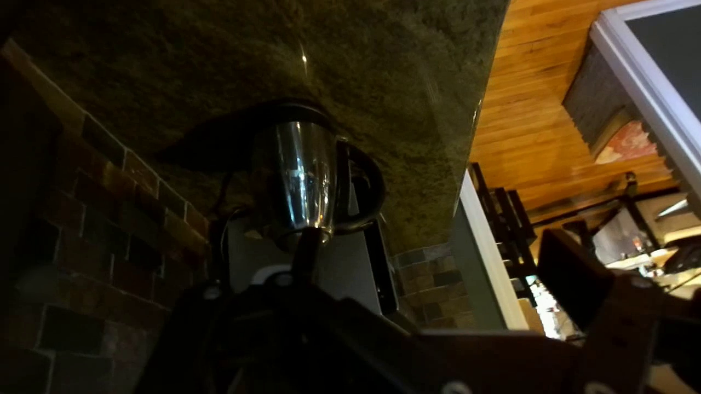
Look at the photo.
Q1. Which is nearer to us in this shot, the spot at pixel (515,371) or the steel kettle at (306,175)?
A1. the spot at pixel (515,371)

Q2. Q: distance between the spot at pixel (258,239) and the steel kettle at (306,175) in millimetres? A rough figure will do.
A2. 315 millimetres

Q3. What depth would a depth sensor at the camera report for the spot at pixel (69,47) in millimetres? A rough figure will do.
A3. 513 millimetres

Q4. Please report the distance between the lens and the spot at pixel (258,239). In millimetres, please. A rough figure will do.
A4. 861 millimetres

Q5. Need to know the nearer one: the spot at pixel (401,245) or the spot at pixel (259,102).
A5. the spot at pixel (259,102)

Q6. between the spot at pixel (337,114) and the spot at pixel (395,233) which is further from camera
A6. the spot at pixel (395,233)

